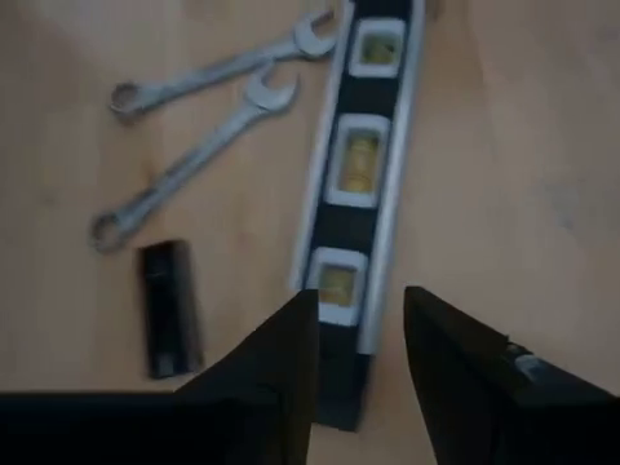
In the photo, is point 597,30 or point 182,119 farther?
point 182,119

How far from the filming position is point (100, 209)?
243 millimetres

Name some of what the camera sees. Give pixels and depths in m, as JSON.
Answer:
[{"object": "small black block", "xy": [168, 310], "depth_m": 0.204}]

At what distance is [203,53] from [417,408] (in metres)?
0.23

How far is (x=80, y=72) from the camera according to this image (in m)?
0.27

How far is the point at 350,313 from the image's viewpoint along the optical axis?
7.10 inches

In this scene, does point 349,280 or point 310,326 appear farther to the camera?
point 349,280

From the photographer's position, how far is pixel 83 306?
23.2cm

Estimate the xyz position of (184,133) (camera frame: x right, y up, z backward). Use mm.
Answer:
(-72, 56, -240)

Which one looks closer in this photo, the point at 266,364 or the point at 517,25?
the point at 266,364

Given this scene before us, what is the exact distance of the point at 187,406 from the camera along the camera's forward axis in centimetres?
3.5

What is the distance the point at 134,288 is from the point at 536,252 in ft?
0.65

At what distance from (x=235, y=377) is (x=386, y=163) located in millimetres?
147

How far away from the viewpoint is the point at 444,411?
0.08 metres

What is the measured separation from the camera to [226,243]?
217 mm

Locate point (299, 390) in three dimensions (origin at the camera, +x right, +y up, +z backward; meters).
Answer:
(-0.002, -0.030, -0.079)

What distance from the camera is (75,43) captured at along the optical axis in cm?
28.0

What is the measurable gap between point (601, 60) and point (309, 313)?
193 millimetres
